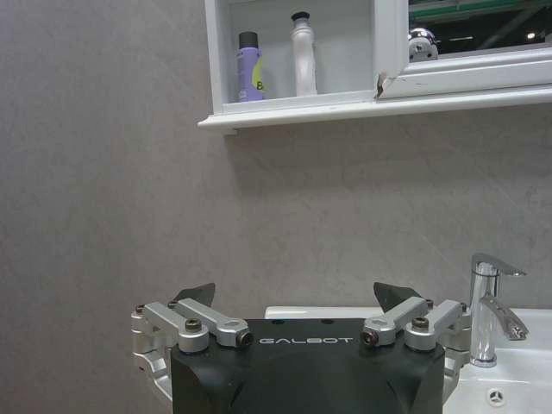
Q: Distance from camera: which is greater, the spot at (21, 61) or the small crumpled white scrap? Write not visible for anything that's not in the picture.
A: not visible
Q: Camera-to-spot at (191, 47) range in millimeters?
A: Its depth is about 690 millimeters.
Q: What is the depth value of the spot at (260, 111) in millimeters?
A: It's roughly 577 millimeters from the lens.
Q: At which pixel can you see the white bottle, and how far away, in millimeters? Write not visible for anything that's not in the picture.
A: (302, 53), 588 millimeters
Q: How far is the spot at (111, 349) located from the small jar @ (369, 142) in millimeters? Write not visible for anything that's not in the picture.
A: not visible
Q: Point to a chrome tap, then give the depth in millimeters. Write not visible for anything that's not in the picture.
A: (487, 320), 559 millimeters
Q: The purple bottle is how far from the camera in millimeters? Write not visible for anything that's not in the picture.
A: Depth: 590 millimeters.
